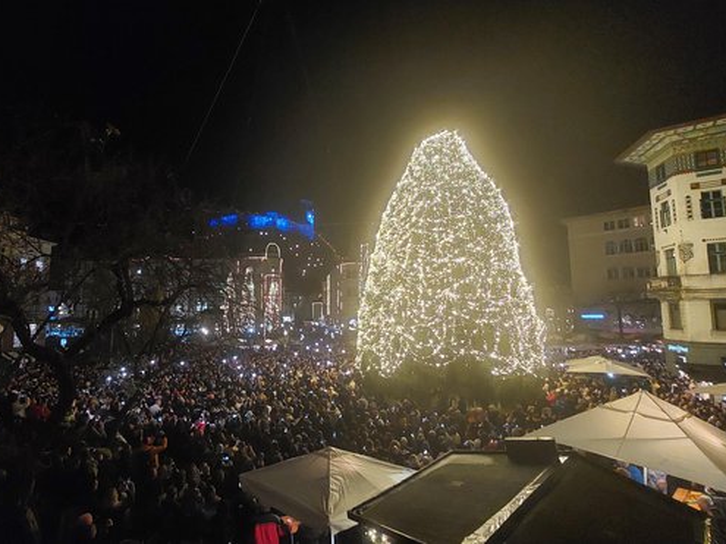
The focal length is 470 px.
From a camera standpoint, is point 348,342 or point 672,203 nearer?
point 672,203

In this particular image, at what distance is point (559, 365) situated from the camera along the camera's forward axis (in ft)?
89.4

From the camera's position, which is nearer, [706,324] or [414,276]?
[414,276]

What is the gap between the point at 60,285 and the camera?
9937 mm

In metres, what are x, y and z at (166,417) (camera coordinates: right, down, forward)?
(-5.27, 3.89, 12.09)

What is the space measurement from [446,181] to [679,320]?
18917mm

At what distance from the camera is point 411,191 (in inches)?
784

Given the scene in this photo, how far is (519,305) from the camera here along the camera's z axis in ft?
62.5

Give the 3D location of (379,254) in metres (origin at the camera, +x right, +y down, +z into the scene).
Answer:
(0.63, -0.75, 20.20)

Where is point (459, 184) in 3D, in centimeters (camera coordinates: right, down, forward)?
(386, -357, 1940)

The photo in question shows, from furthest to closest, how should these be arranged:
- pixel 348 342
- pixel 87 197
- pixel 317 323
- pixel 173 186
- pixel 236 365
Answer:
pixel 317 323 > pixel 348 342 > pixel 236 365 > pixel 173 186 > pixel 87 197

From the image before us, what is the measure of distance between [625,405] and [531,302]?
35.4 ft

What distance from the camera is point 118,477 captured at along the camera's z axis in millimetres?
8562

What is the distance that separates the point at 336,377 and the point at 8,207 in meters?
13.9

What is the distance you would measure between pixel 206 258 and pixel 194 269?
4.59 ft

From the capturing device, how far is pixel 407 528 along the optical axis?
2.32m

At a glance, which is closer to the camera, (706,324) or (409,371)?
(409,371)

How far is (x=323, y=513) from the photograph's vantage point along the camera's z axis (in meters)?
5.79

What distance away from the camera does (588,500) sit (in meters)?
2.34

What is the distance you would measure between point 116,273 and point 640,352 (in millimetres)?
38127

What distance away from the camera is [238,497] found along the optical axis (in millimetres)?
8047

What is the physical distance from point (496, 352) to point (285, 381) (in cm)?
851

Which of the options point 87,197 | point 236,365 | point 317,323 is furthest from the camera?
point 317,323
